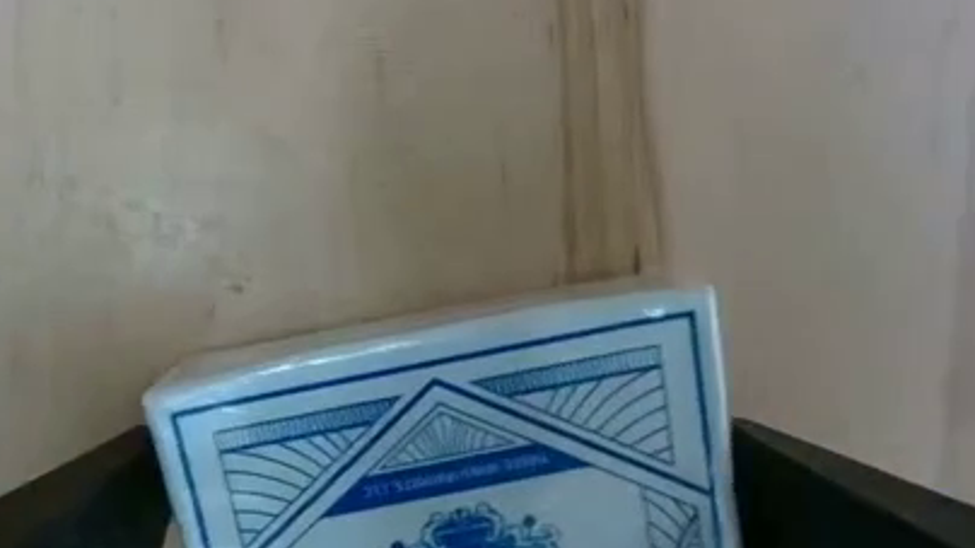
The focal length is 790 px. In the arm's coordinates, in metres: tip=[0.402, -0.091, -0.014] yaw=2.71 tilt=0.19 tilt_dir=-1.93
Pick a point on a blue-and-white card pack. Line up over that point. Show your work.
Blue-and-white card pack: pixel (447, 474)
Where the gripper would land: (458, 468)
Offset right in the picture ≈ -0.003 m
Offset up in the picture ≈ 0.007 m
Picture right, in the arm's axes = (cos(yaw), sin(yaw)) = (cos(2.71), sin(2.71)) = (-0.908, 0.418)
Picture up, in the arm's axes = (-sin(yaw), cos(yaw)) = (-0.418, -0.908)
Move = offset right × picture right + offset up × picture up = -0.003 × (-0.908, 0.418) + 0.007 × (-0.418, -0.908) = (0.000, -0.008) m
Target = tip + move = (0.402, -0.091) + (0.000, -0.008) = (0.402, -0.099) m
Length of the move = √(0.000² + (-0.008)²) = 0.008 m
Already lined up (within 0.02 m)? 0.008 < 0.02, so yes
